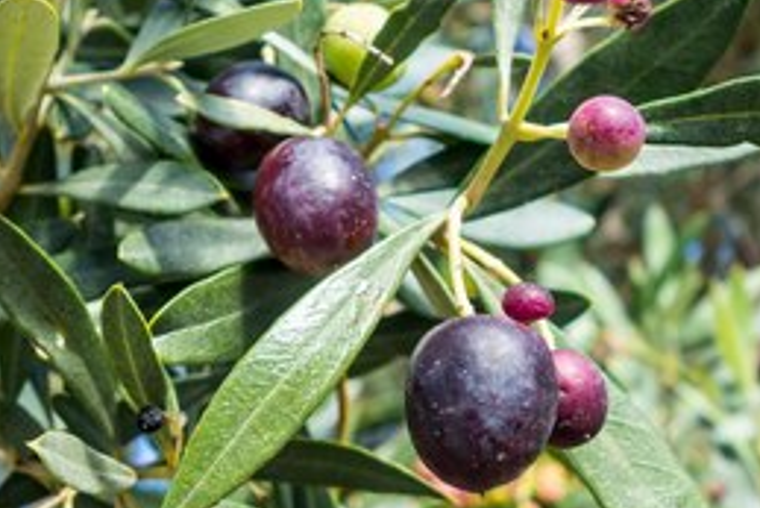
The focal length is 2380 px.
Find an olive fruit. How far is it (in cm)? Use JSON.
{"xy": [479, 400], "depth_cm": 27.9}
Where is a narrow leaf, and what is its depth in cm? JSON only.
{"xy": [286, 377], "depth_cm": 28.2}
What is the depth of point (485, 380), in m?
0.279
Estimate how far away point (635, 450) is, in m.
0.311
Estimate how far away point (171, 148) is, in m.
0.340
